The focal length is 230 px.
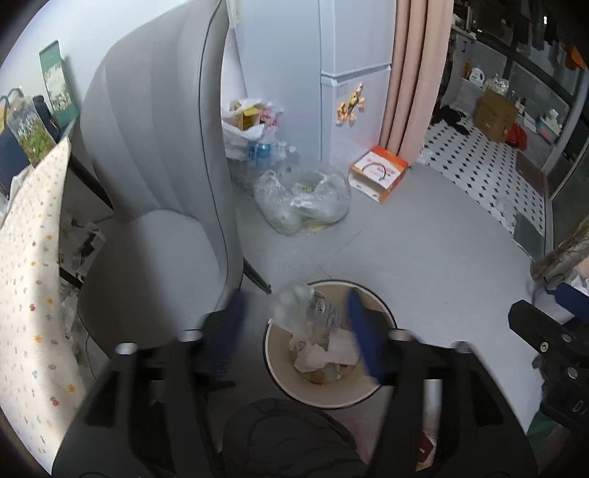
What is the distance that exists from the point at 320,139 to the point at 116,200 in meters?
0.742

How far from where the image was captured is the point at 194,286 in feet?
1.324

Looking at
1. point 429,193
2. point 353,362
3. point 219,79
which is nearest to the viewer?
point 219,79

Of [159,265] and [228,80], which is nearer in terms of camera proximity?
[159,265]

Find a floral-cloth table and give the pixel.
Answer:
(29, 279)

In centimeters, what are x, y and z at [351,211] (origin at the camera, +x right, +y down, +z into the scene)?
(26.0, -11.1, 101.1)

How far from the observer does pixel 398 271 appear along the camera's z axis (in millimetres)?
838

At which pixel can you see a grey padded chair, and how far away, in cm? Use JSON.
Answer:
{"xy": [154, 191], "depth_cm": 47.9}

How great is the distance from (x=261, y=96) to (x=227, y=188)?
2.732 feet

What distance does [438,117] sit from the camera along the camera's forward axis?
1.509 m

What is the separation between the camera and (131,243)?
1.523ft

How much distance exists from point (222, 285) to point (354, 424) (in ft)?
2.163

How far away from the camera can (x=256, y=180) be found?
84.7 centimetres

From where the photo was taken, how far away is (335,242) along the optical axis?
0.933m

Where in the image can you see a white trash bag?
(246, 125)

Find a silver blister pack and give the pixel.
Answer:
(305, 307)

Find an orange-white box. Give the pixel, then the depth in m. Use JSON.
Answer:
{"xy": [379, 173], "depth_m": 0.991}

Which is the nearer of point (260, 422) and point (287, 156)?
point (260, 422)

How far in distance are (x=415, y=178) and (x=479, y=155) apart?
850 millimetres

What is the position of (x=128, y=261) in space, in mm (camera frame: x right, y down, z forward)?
(-399, 62, 436)

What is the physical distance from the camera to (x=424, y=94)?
72.6cm

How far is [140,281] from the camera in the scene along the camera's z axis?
409 mm

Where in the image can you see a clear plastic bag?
(305, 202)
